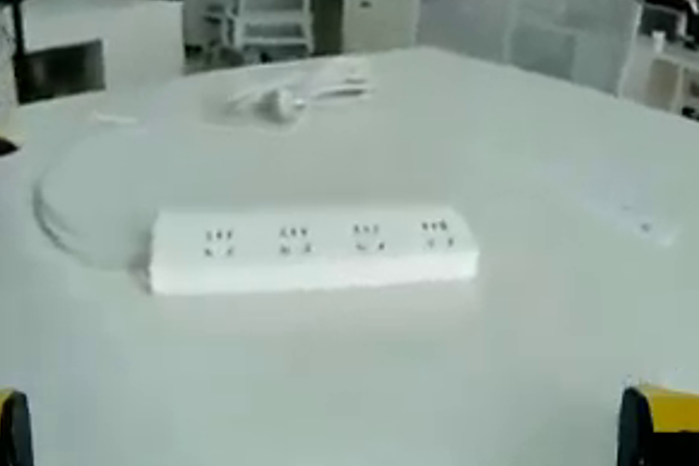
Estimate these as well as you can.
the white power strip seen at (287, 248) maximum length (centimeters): 20
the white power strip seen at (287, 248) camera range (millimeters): 293
